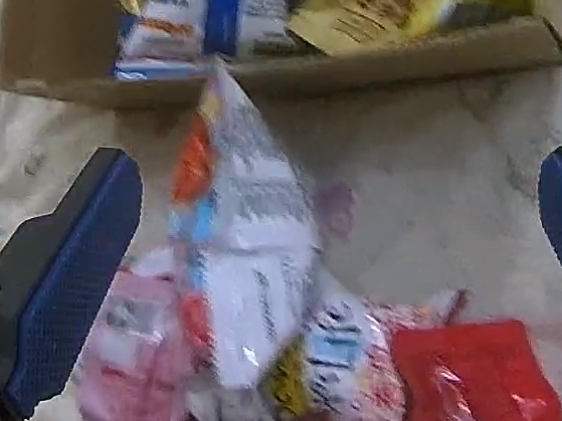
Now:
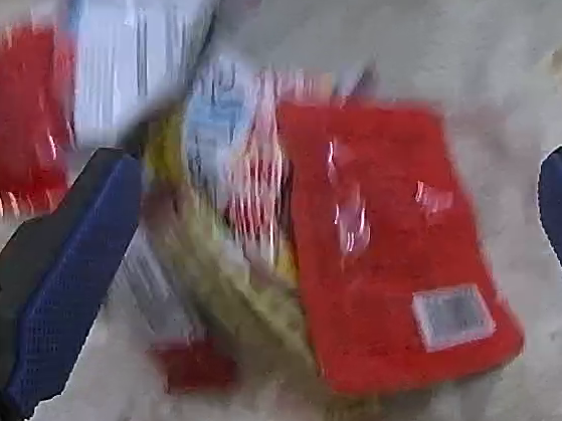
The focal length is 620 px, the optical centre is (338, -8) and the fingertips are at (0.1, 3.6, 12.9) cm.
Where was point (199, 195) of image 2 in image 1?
[325, 418]
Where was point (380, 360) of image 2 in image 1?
out of view
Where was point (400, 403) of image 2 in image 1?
out of view
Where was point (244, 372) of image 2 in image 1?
out of view
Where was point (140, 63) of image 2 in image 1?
[266, 315]
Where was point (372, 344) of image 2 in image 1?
out of view
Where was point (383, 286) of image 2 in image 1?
out of view
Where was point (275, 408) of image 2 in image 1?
out of view
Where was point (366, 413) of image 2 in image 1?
out of view
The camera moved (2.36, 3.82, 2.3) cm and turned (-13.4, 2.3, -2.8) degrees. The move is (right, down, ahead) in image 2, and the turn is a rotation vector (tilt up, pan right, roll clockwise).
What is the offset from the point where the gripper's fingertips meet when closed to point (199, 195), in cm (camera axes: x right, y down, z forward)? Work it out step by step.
Match in image 1: (325, 418)
Lens distortion: significant, but it mostly cancels in the depth
With the camera's turn undone = (325, 418) rotated by (13.4, -2.3, 2.8) degrees = (288, 230)
Disparity in x = 288 − 199 = 89 px
Pixels from centre = 288 − 338 = -50 px
Depth = (focal length × move right − pixels from centre × move ahead) / disparity = (620 × 2.36 − (-50) × 2.3) / 89 = (1463.2 − (-115)) / 89 = 1578.2 / 89 = 17.7 cm
Right of the camera ≈ -4.2 cm
Down from the camera ≈ 6.2 cm
Offset = (right, down, depth) − fingertips = (-4.2, 6.2, 17.7) − (0.1, 3.6, 12.9) = (-4.3, 2.6, 4.8) cm
Between the fingers? no
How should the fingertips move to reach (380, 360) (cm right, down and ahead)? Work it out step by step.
Match in image 1: out of view, so can't triangulate
Depth ≈ 14.1 cm
Right of the camera ≈ 1.1 cm
Down from the camera ≈ 9.6 cm
Offset = (right, down, depth) − fingertips = (1.1, 9.6, 14.1) − (0.1, 3.6, 12.9) = (1.0, 6.0, 1.2) cm
Between the fingers? no
